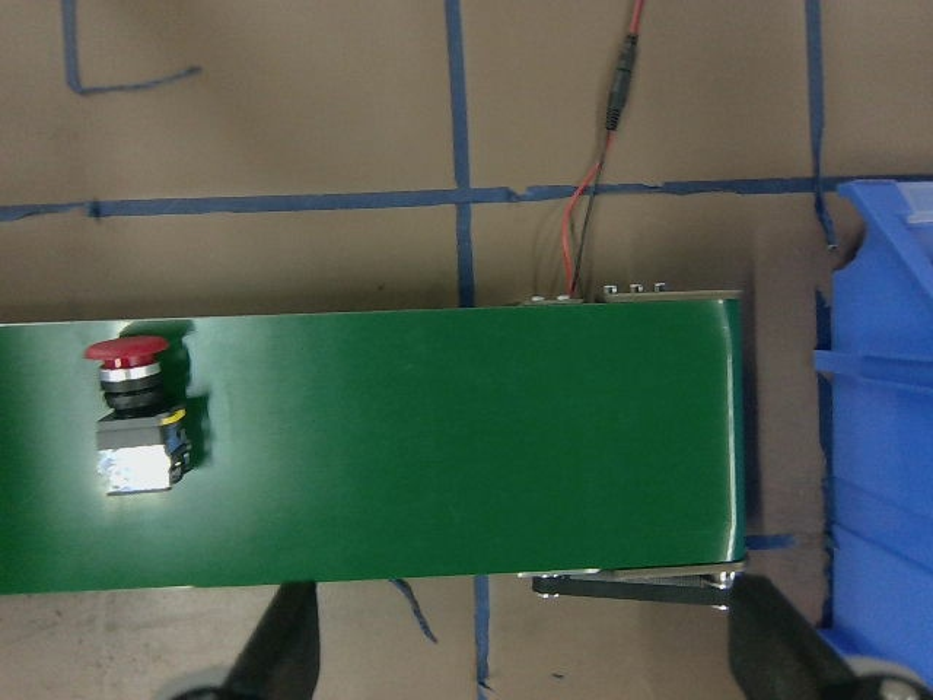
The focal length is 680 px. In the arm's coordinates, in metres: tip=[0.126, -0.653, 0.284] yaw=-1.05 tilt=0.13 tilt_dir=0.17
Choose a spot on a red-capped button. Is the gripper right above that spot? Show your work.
Red-capped button: at (134, 350)
Where the gripper would land: (475, 458)
Gap right in the picture ≈ -0.178 m
Gap up in the picture ≈ 0.065 m
Picture right, in the arm's axes = (cos(yaw), sin(yaw)) = (cos(-1.05), sin(-1.05)) = (0.498, -0.867)
Picture up, in the arm's axes = (-sin(yaw), cos(yaw)) = (0.867, 0.498)
Move = gap right × picture right + gap up × picture up = -0.178 × (0.498, -0.867) + 0.065 × (0.867, 0.498) = (-0.032, 0.187) m
Target = tip + move = (0.126, -0.653) + (-0.032, 0.187) = (0.094, -0.466) m
Distance to move = √((-0.032)² + 0.187²) = 0.190 m
Lined up (within 0.02 m)? 0.190 ≥ 0.02, so no
